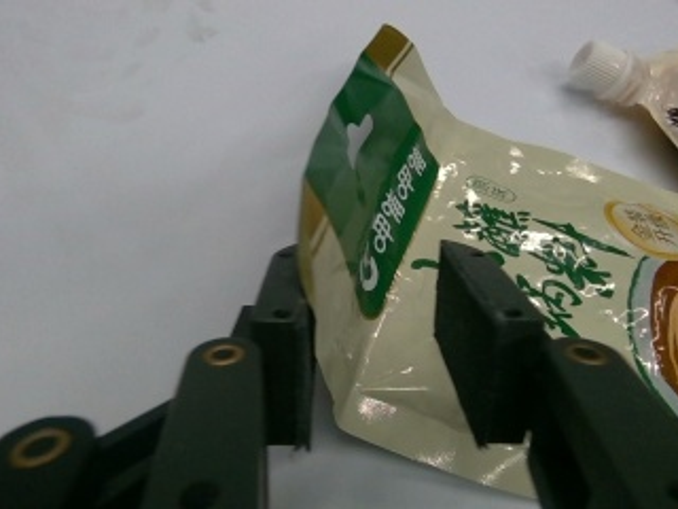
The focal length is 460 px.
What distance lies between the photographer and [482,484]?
4.12 inches

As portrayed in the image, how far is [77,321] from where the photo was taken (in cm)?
12.4

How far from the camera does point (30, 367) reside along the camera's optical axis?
11.6cm

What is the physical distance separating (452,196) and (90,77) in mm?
145

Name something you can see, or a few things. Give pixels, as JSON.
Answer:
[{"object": "green-and-cream pouch", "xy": [515, 264]}]

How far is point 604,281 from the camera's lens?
0.490 ft

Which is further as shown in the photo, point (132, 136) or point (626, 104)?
point (626, 104)

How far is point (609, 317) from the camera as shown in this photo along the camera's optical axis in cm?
14.5

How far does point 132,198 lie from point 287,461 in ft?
0.310

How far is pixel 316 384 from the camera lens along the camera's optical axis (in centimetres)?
10.3

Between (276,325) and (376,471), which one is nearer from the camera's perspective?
(276,325)

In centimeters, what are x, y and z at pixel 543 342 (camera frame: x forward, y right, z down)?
(7.3, 3.2, 1.4)

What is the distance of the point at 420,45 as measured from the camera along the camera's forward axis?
0.210 meters

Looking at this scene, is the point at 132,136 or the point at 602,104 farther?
the point at 602,104

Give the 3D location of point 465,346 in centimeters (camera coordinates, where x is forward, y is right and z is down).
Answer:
(8.5, 2.3, 1.7)

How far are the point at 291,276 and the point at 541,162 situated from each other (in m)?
0.131

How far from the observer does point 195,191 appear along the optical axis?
0.152 m
